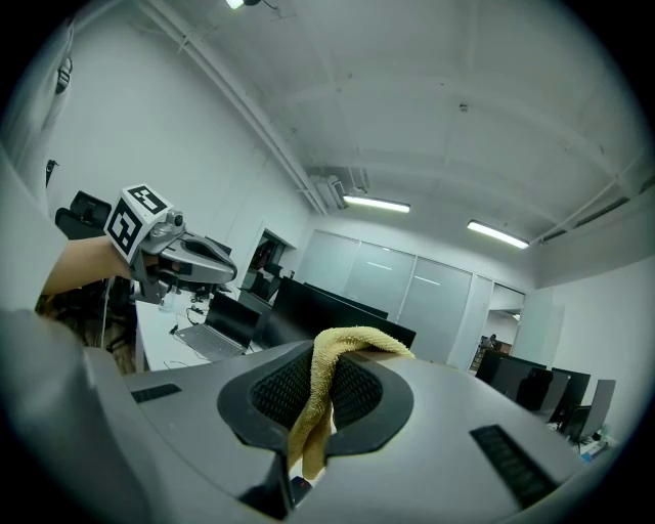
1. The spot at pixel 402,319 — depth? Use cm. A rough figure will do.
262 cm
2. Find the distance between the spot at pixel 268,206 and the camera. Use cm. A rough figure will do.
264 cm
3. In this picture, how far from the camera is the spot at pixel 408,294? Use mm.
2702 mm
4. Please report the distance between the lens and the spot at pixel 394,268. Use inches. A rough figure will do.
115 in
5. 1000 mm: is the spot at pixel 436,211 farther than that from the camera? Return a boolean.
true
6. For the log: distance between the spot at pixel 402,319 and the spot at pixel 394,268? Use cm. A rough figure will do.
100 cm
